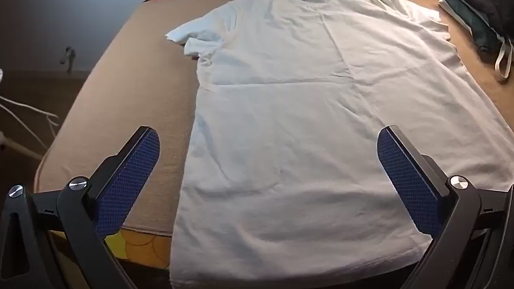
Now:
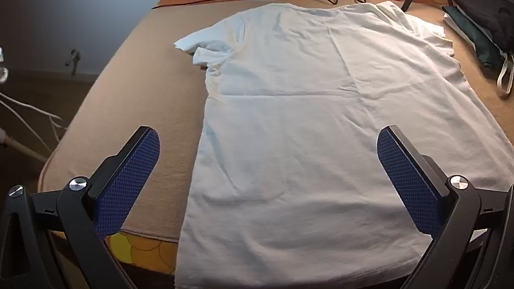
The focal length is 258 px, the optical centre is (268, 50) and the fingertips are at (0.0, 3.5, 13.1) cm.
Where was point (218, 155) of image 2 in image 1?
[209, 146]
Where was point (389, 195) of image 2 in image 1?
[385, 183]
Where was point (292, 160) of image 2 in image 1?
[284, 149]
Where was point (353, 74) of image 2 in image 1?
[346, 60]
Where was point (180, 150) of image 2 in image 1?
[171, 143]
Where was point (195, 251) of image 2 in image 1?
[188, 244]
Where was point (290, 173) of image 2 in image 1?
[283, 162]
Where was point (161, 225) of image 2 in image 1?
[154, 219]
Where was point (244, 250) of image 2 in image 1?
[237, 243]
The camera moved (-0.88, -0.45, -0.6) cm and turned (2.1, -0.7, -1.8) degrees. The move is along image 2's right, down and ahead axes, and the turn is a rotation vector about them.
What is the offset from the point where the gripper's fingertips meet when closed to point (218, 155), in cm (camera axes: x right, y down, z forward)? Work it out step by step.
Same point in image 1: (209, 146)
Lens distortion: small
Without the rotation = (209, 146) rotated by (-2.1, 0.7, 1.8) degrees = (208, 155)
Disparity in x = 208 - 218 = -10 px
Pixels from centre = 208 - 268 = -60 px
Depth = (focal length * move right - pixels from centre * move ahead) / disparity = (258 * (-0.88) - (-60) * (-0.6)) / (-10) = (-227.04 - 36) / (-10) = -263.04 / (-10) = 26.3 cm
Right of the camera ≈ -5.6 cm
Down from the camera ≈ 11.6 cm
From the fingertips = (right, down, depth) - fingertips = (-5.6, 11.6, 26.3) - (0.0, 3.5, 13.1) = (-5.6, 8.1, 13.2) cm
Would the fingertips close on that exact spot? no
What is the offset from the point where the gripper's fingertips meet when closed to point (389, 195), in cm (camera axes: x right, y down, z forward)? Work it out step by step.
Same point in image 1: (385, 183)
Lens distortion: too large to triangulate
Depth by eye ≈ 20.9 cm
Right of the camera ≈ 12.2 cm
Down from the camera ≈ 14.6 cm
From the fingertips = (right, down, depth) - fingertips = (12.2, 14.6, 20.9) - (0.0, 3.5, 13.1) = (12.2, 11.1, 7.8) cm
Would the fingertips close on that exact spot? no
